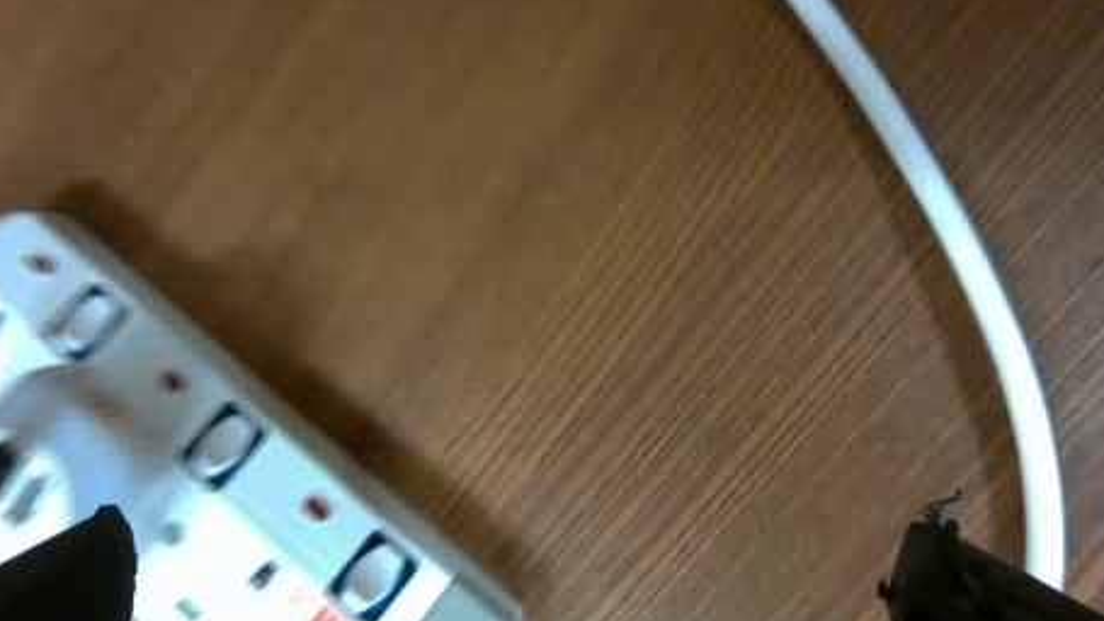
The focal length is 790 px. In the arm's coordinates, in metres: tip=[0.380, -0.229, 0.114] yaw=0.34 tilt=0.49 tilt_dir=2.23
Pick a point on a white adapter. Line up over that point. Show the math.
White adapter: at (314, 602)
Spot straight below the gripper: (589, 413)
Offset right in the picture ≈ -0.070 m
Offset up in the picture ≈ -0.048 m
Picture right, in the arm's axes = (cos(yaw), sin(yaw)) = (cos(0.34), sin(0.34)) = (0.943, 0.333)
Picture up, in the arm's axes = (-sin(yaw), cos(yaw)) = (-0.333, 0.943)
Move = offset right · picture right + offset up · picture up = -0.070 · (0.943, 0.333) + (-0.048) · (-0.333, 0.943) = (-0.050, -0.069) m
Goal = tip + move = (0.380, -0.229) + (-0.050, -0.069) = (0.330, -0.298) m
Distance to move = √((-0.050)² + (-0.069)²) = 0.085 m
Lined up to begin with (within 0.02 m)? 0.085 ≥ 0.02, so no
